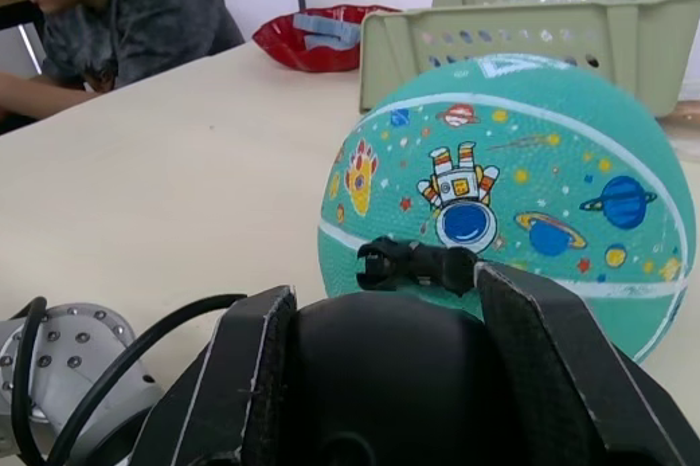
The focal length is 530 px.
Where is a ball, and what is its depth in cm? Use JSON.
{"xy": [513, 157], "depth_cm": 20.0}
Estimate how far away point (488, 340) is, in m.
0.08
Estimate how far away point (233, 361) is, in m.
0.07
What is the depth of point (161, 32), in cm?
103.2
